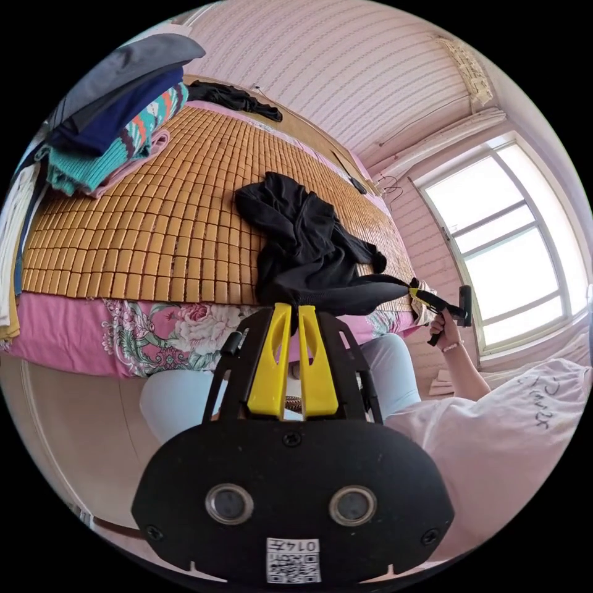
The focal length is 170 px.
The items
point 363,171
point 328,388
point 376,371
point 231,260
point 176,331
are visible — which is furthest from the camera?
point 363,171

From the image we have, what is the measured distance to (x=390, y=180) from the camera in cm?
174.3

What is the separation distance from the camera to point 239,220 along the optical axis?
35.0cm

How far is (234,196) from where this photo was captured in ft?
1.187

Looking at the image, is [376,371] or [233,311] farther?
[376,371]

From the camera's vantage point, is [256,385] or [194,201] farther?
[194,201]

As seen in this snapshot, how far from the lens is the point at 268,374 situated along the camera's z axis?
2.86 inches

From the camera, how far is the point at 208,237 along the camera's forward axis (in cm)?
29.6

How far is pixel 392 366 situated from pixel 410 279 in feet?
2.993

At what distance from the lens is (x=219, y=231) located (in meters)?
0.313

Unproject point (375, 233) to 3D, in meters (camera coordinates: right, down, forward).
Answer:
(0.466, -0.416, 0.944)

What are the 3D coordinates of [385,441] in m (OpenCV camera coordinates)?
(0.029, 0.047, 0.043)

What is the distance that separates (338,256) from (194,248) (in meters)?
0.406

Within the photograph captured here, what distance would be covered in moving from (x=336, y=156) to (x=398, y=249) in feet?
2.995

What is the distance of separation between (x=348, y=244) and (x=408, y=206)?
2035 mm

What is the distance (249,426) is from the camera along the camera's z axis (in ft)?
0.159

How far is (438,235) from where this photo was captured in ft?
5.144

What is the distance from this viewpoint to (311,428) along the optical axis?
49mm

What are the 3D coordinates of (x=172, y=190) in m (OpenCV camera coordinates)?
(-0.270, -0.239, 0.264)

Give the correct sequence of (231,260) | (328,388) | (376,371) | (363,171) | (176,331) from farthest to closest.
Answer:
(363,171), (376,371), (231,260), (176,331), (328,388)

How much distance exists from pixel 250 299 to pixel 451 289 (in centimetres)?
220.4

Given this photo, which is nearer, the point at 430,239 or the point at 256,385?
the point at 256,385

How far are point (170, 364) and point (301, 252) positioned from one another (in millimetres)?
369
